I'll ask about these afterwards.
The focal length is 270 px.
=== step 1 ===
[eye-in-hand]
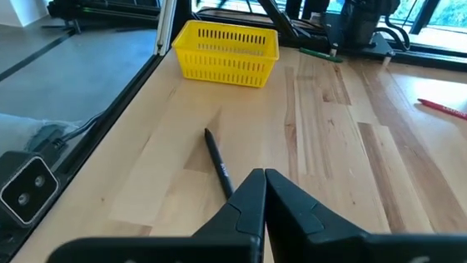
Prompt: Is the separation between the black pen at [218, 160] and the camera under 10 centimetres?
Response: Nope

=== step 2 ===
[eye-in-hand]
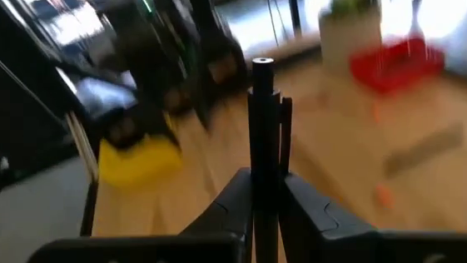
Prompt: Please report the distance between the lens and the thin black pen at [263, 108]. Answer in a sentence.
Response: The thin black pen at [263, 108] sits about 8.6 centimetres away.

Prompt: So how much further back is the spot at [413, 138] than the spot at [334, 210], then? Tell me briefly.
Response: Around 35.6 centimetres, I think.

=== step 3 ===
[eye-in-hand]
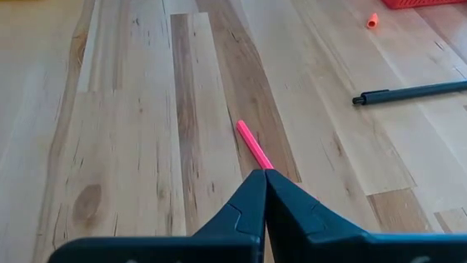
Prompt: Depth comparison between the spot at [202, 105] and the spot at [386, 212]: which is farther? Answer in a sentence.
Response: The spot at [202, 105] is more distant.

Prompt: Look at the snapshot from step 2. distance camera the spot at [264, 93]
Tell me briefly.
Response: About 8.5 centimetres from the camera.

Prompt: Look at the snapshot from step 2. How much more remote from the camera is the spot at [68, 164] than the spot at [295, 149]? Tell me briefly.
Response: Approximately 19.0 centimetres.

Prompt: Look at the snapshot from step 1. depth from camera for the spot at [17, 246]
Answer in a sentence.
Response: It's 21.6 centimetres away.

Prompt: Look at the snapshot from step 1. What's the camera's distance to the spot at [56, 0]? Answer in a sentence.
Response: That's 55.7 centimetres.

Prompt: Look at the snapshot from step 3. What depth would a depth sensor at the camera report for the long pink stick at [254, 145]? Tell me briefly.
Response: Estimated at 21.2 centimetres.

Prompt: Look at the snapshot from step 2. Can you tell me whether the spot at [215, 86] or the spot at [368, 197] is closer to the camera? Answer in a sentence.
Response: I'd say the spot at [215, 86].

